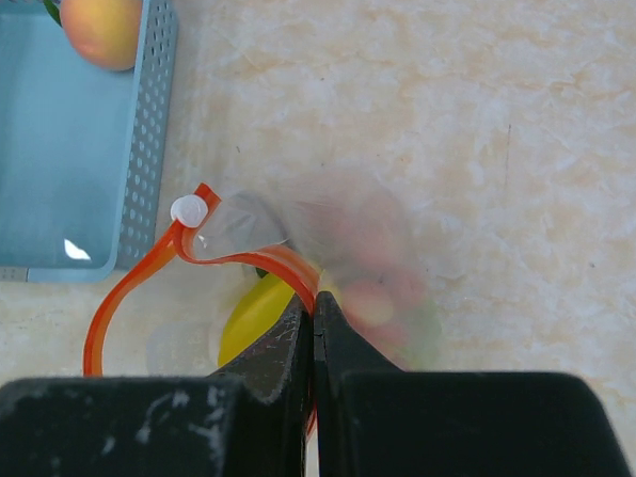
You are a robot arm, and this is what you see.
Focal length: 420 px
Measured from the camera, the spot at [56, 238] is 39.6 centimetres away.
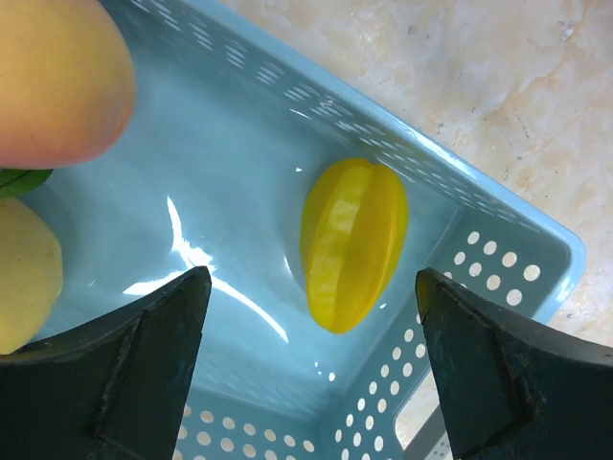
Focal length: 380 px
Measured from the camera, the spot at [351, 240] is 19.2 centimetres away.
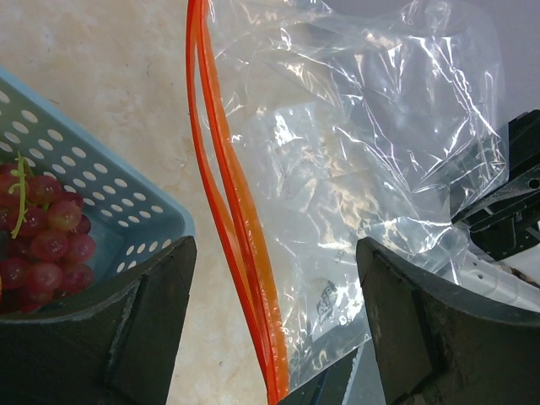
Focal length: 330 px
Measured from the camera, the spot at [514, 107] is 60.2 centimetres away.
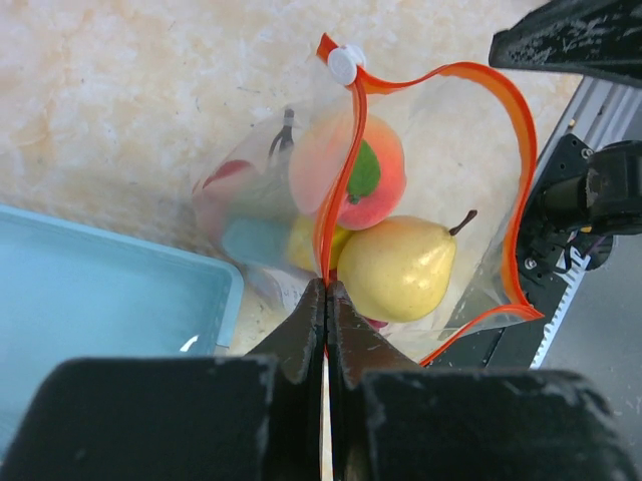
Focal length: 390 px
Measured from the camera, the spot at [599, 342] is 49.5 centimetres away.
